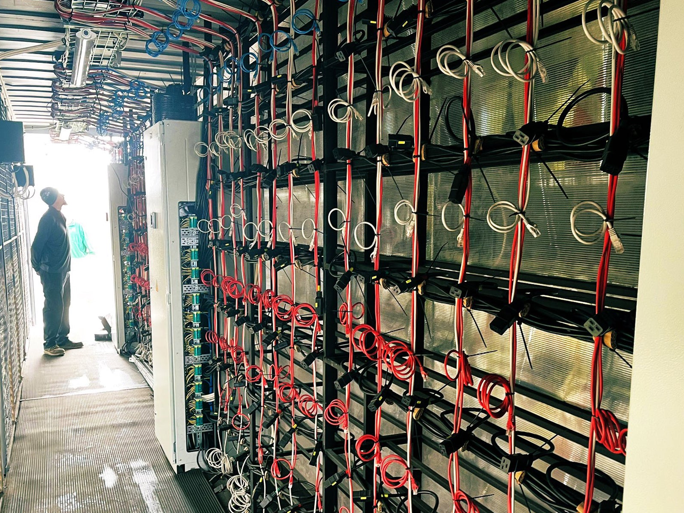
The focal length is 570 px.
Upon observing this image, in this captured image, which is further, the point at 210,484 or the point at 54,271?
the point at 54,271

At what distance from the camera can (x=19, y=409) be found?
213 inches

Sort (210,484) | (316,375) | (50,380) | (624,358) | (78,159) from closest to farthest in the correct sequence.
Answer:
(624,358) < (316,375) < (210,484) < (50,380) < (78,159)

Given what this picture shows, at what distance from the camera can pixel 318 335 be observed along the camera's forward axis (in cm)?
258

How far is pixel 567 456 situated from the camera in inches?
60.3

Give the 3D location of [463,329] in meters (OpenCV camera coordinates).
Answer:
(0.39, 0.24, 1.82)

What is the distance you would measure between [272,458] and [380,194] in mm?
1897

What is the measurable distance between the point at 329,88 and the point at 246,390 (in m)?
1.93

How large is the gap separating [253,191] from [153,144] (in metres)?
0.93

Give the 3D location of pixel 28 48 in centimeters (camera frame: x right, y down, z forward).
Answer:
(-199, -133, 365)

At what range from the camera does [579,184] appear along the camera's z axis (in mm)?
1447

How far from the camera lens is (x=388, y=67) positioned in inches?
83.1

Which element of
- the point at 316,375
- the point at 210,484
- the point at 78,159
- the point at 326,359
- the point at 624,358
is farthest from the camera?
the point at 78,159

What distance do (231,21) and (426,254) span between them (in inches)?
94.2

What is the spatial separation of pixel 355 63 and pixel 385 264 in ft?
2.65

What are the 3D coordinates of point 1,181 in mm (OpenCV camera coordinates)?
(-2887, -640, 4866)

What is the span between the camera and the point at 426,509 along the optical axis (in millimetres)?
1964

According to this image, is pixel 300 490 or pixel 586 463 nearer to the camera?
pixel 586 463

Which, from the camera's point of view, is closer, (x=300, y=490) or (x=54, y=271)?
(x=300, y=490)

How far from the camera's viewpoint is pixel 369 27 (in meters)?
2.05

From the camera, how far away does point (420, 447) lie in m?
2.08

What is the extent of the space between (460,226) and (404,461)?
0.82 m

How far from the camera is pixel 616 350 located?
1.15m
